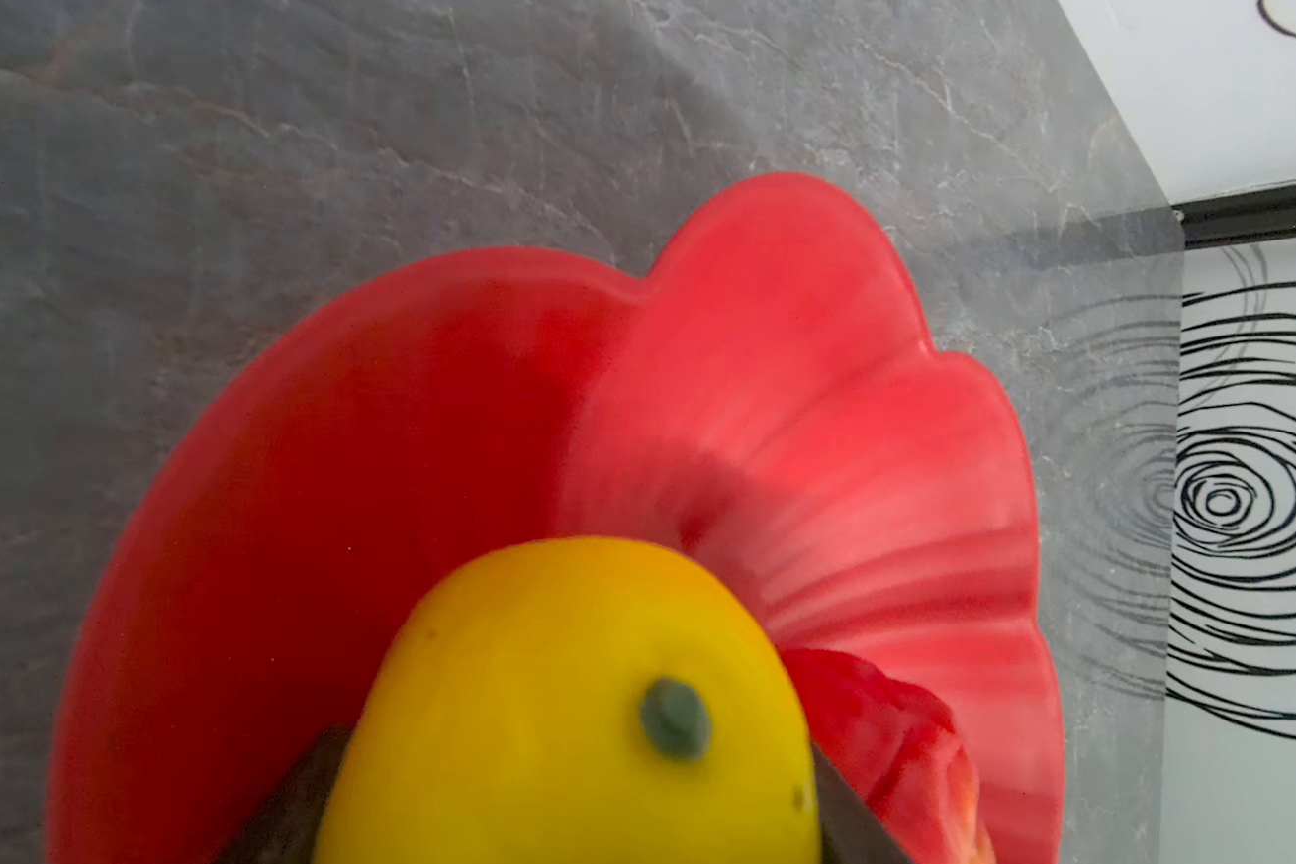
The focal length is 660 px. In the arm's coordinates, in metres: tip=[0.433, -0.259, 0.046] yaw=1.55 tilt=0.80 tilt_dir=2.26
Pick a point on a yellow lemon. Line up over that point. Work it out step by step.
Yellow lemon: pixel (573, 697)
Where the gripper would land: (421, 665)
Error right in the image ≈ -0.014 m, ignoring height (the point only appears right of the landing spot because of the viewpoint)
Error up in the image ≈ 0.019 m, ignoring height (the point only appears below the landing spot because of the viewpoint)
Image right, in the arm's axes = (cos(yaw), sin(yaw)) = (cos(1.55), sin(1.55)) = (0.021, 1.000)
Image up, in the arm's axes = (-sin(yaw), cos(yaw)) = (-1.000, 0.021)
Move = error right * image right + error up * image up = -0.014 * (0.021, 1.000) + 0.019 * (-1.000, 0.021) = (-0.019, -0.014) m
Target = tip + move = (0.433, -0.259) + (-0.019, -0.014) = (0.414, -0.273) m
Length of the move = sqrt((-0.019)^2 + (-0.014)^2) = 0.024 m
Lined up to begin with (within 0.02 m)? 0.024 >= 0.02, so no
